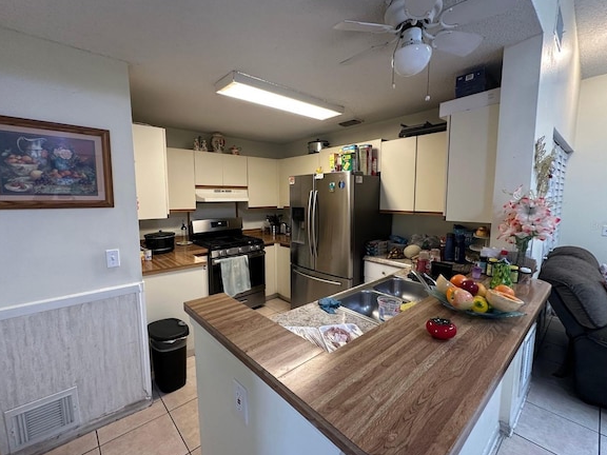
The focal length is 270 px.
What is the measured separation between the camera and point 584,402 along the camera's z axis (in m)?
2.00

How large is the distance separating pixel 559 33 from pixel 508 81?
65cm

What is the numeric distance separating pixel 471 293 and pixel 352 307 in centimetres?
68

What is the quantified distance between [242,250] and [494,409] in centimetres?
259

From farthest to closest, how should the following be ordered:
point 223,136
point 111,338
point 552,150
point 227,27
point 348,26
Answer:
point 223,136 → point 552,150 → point 111,338 → point 227,27 → point 348,26

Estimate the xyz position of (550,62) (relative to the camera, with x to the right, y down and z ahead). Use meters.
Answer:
(1.58, -1.06, 1.76)

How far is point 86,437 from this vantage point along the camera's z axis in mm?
1689

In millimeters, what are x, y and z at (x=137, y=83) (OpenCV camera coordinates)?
(-1302, -1126, 2011)

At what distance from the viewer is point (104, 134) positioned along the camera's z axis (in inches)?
65.0

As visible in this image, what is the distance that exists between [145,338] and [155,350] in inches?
7.4

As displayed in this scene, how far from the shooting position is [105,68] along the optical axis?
5.36ft

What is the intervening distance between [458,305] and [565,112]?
101 inches

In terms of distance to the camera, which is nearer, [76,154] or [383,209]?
[76,154]

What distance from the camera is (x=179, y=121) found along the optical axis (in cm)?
305

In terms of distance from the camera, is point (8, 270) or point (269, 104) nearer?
point (8, 270)

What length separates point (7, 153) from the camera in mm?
1375

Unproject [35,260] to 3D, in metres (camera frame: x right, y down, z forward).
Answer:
(-1.57, 0.19, 1.49)

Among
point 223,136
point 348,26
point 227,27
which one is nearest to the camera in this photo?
point 348,26

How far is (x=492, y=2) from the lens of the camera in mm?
1020

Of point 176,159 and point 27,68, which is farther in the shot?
point 176,159

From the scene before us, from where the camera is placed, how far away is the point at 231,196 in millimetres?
3578

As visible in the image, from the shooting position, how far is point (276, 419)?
833 mm

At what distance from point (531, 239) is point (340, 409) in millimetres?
1744
